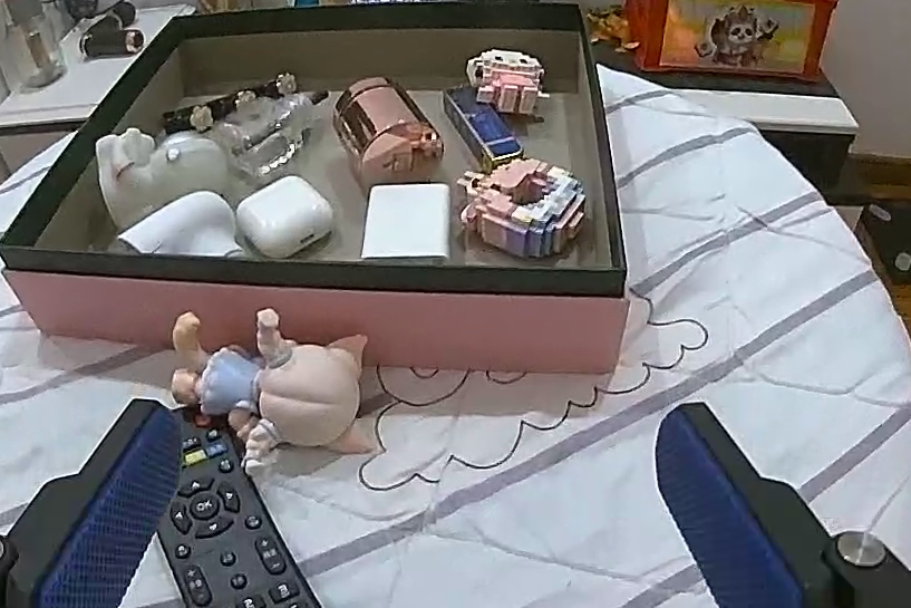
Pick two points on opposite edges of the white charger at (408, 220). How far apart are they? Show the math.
Physical span ≈ 4.0 cm
Opposite edges: (365, 220), (451, 220)
Span in the image = 451 − 365 = 86 px
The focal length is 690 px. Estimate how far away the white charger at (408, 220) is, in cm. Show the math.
Distance from the camera = focal length × physical span / span in the image = 690 × 4.0 / 86 = 32.1 cm
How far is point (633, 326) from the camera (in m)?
0.29
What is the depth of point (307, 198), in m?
0.34
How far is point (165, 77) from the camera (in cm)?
43.8
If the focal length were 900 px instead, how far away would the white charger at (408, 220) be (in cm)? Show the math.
Distance from the camera = focal length × physical span / span in the image = 900 × 4.0 / 86 = 41.9 cm
